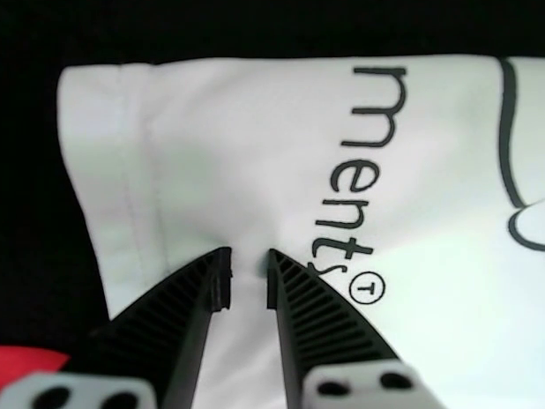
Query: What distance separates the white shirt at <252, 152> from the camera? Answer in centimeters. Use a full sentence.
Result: Along the camera's viewing axis, the white shirt at <252, 152> is 14.0 cm out.
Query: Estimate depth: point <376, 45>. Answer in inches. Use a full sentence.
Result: The estimated depth of point <376, 45> from the camera is 5.2 in.
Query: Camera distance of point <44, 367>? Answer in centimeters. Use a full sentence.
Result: Point <44, 367> is at a depth of 14.4 cm.
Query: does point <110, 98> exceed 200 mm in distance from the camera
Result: no
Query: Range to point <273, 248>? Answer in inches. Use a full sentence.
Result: From where the picture was taken, point <273, 248> is about 6.0 in away.
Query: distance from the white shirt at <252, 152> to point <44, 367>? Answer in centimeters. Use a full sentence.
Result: The estimated distance from point <44, 367> to the white shirt at <252, 152> is 10.7 cm.
